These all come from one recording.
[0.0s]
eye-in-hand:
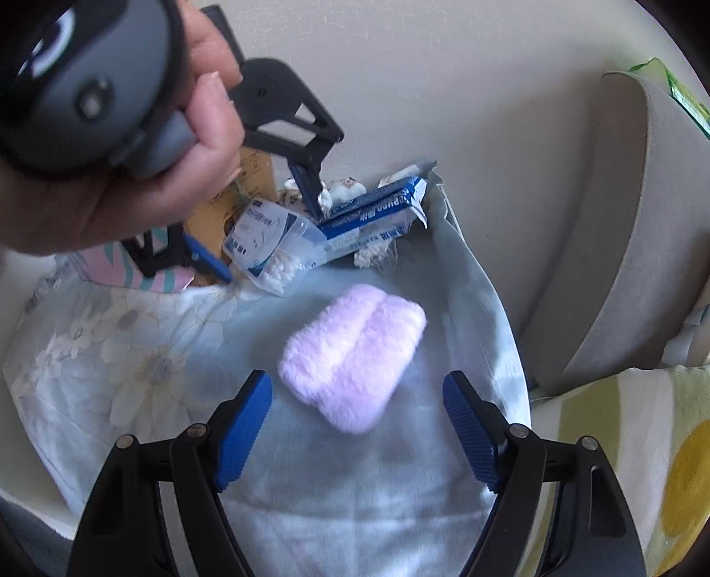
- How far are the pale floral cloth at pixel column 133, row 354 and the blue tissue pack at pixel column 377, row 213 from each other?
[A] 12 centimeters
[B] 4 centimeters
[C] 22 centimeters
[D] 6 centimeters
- C
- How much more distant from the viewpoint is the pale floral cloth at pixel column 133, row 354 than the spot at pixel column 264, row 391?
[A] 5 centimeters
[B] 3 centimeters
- A
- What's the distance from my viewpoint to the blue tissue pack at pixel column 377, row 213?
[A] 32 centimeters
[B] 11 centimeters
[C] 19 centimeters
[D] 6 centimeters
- C
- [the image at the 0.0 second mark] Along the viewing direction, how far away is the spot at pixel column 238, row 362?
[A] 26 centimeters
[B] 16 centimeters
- B
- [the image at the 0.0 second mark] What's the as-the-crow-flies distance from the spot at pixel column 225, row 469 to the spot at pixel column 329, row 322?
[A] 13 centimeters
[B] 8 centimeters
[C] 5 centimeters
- B
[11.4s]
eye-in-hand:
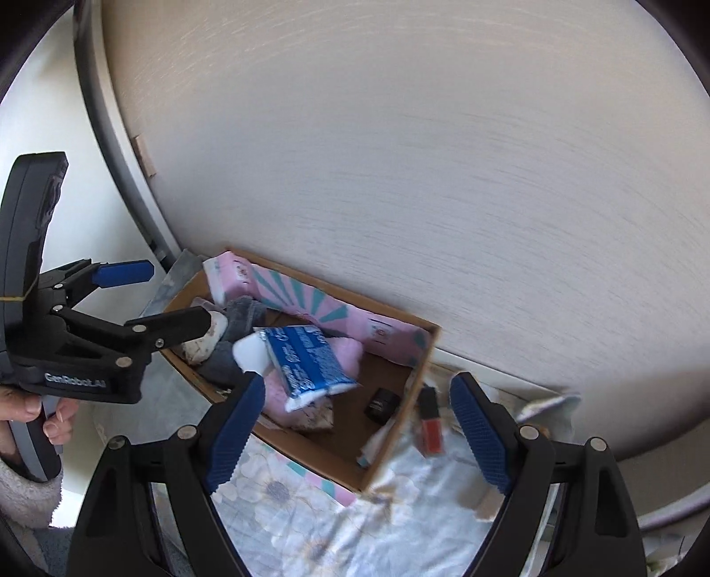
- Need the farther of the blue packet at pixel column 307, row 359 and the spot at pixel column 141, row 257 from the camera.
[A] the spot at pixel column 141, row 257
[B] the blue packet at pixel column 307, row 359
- A
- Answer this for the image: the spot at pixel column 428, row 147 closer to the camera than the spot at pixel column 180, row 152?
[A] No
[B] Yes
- B
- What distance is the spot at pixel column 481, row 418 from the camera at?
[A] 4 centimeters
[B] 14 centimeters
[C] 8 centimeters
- C
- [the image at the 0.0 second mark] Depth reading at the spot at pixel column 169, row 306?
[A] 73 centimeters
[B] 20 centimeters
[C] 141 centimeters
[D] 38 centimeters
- B
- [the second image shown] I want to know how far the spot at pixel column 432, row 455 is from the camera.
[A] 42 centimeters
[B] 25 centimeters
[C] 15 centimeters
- B
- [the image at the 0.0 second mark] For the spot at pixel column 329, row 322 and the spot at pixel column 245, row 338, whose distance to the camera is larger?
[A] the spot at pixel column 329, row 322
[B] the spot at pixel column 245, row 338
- B
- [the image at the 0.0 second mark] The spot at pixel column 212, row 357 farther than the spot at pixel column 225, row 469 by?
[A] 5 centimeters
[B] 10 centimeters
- B
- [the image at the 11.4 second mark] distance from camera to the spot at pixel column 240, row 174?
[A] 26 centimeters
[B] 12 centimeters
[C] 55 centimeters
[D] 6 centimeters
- A
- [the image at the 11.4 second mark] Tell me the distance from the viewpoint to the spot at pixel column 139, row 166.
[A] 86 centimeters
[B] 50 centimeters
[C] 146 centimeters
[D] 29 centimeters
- D
